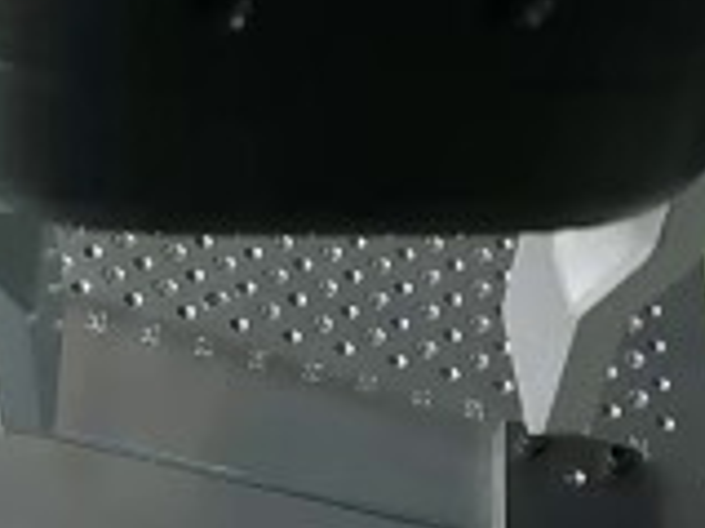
point (618, 414) range from camera - 51 centimeters
point (636, 388) camera distance - 52 centimeters
depth reading for point (565, 516) - 46 centimeters
point (285, 472) depth estimate - 45 centimeters
point (702, 299) z distance from camera - 57 centimeters
sensor-to-point (95, 361) distance - 46 centimeters
point (352, 437) z-depth - 47 centimeters
